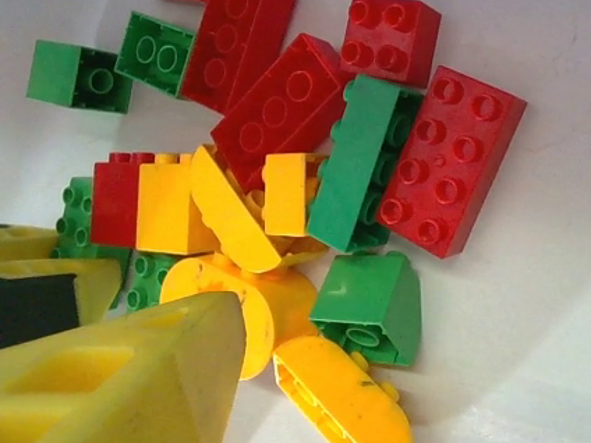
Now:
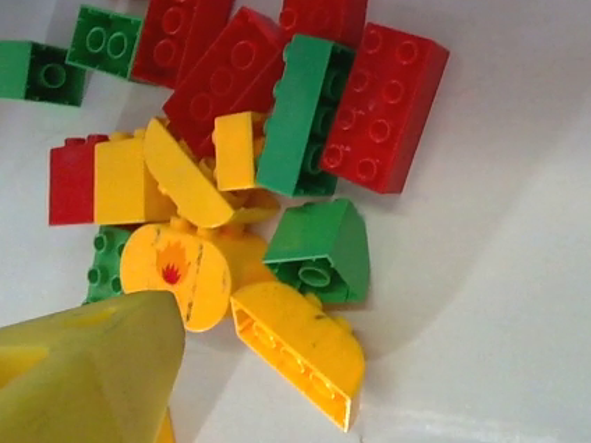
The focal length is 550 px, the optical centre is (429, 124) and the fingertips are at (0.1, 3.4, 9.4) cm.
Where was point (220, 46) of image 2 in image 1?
[276, 74]
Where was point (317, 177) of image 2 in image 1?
[371, 227]
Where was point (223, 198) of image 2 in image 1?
[270, 242]
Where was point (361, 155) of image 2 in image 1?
[423, 215]
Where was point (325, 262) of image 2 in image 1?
[376, 328]
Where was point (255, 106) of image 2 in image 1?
[311, 146]
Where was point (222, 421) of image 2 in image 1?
out of view
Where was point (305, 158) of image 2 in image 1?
[362, 209]
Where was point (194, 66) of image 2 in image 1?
[246, 92]
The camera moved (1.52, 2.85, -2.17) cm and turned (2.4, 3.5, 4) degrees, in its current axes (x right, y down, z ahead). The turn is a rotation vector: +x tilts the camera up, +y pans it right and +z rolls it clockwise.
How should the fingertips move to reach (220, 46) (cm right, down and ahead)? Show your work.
Match in image 1: (276, 74)
Lens distortion: small
With the camera's turn undone = (276, 74) rotated by (-2.4, -3.5, -4) degrees = (237, 109)
Disparity in y = 109 - 46 = 63 px
Pixels from centre = 109 - 124 = -15 px
Depth = (focal length × move down - pixels from centre × move ahead) / disparity = (550 × 2.85 - (-15) × (-2.17)) / 63 = (1567.5 - 32.55) / 63 = 1534.95 / 63 = 24.4 cm
Right of the camera = (x - centre x) × depth / focal length = (220 - 429) × 24.4 / 550 = -9.3 cm
Down from the camera = (y - centre y) × depth / focal length = (46 - 124) × 24.4 / 550 = -3.5 cm
Offset = (right, down, depth) - fingertips = (-9.3, -3.5, 24.4) - (0.1, 3.4, 9.4) = (-9.4, -6.9, 15.0) cm
Would closing now pinch that exact spot? no
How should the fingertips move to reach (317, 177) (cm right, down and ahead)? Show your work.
Match in image 1: (371, 227)
Lens distortion: small
With the camera's turn undone = (371, 227) rotated by (-2.4, -3.5, -4) degrees = (344, 257)
Disparity in y = 257 - 177 = 80 px
Pixels from centre = 257 - 124 = 133 px
Depth = (focal length × move down - pixels from centre × move ahead) / disparity = (550 × 2.85 - 133 × (-2.17)) / 80 = (1567.5 - (-288.61)) / 80 = 1856.11 / 80 = 23.2 cm
Right of the camera = (x - centre x) × depth / focal length = (317 - 429) × 23.2 / 550 = -4.7 cm
Down from the camera = (y - centre y) × depth / focal length = (177 - 124) × 23.2 / 550 = 2.2 cm
Offset = (right, down, depth) - fingertips = (-4.7, 2.2, 23.2) - (0.1, 3.4, 9.4) = (-4.8, -1.2, 13.8) cm
Would closing now pinch that exact spot? no
